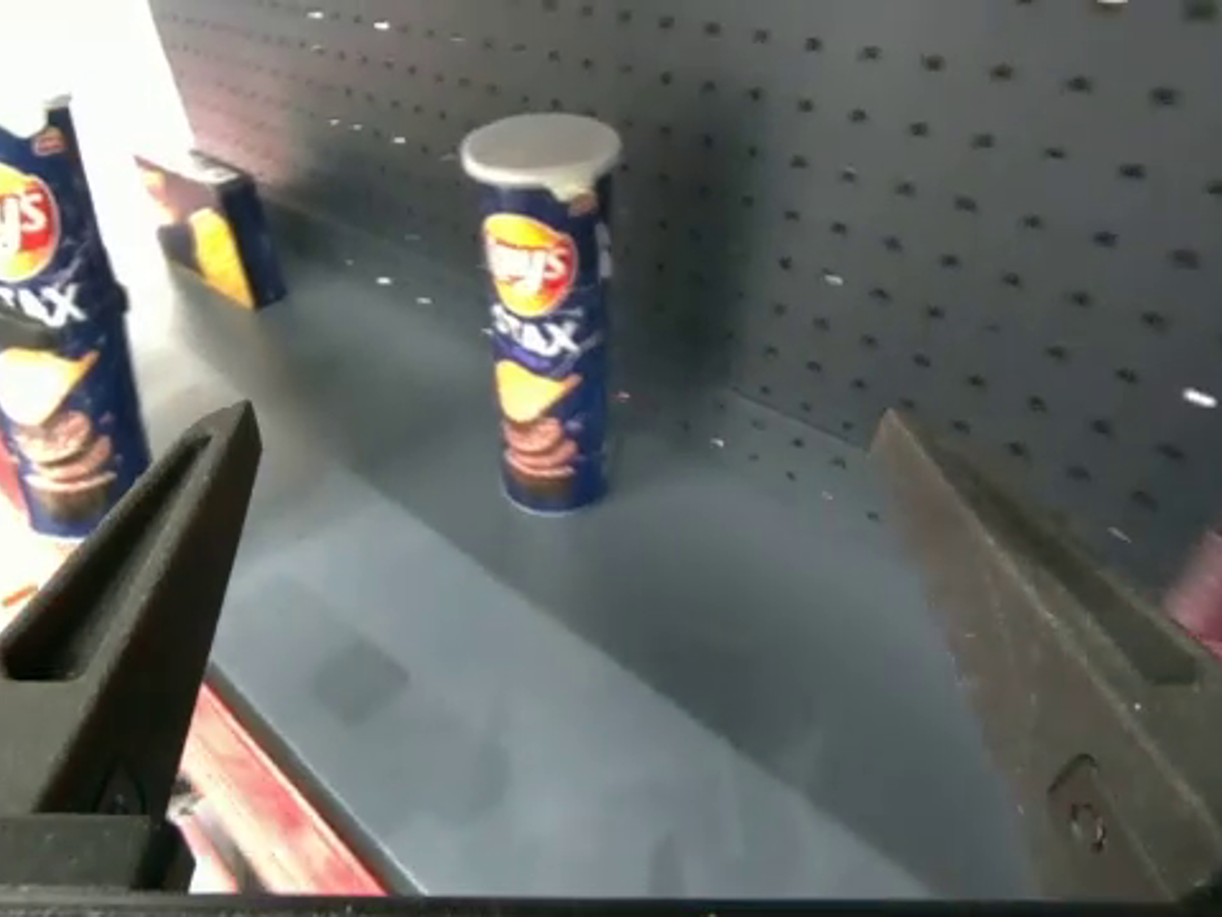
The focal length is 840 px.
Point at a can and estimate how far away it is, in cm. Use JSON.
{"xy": [543, 156], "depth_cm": 34.7}
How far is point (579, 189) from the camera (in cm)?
34.3
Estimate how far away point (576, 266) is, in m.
0.364
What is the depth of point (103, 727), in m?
0.078
